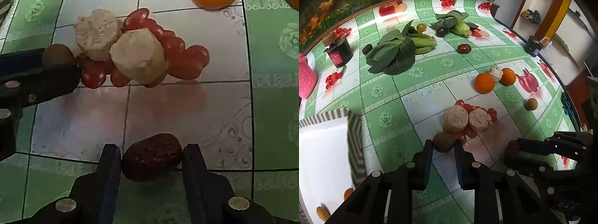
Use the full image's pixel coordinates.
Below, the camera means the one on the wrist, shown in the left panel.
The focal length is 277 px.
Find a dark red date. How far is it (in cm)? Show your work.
Pixel: (152, 156)
Opposite edges: (144, 139), (159, 177)
Size in pixels = sqrt((159 - 144)**2 + (177 - 139)**2) = 41 px
Actual size ~ 1.8 cm
Distance = focal length * actual size / size in pixels = 277 * 1.8 / 41 = 12.2 cm
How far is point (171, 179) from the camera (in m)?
0.134
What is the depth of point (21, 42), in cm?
20.9
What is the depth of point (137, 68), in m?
0.145
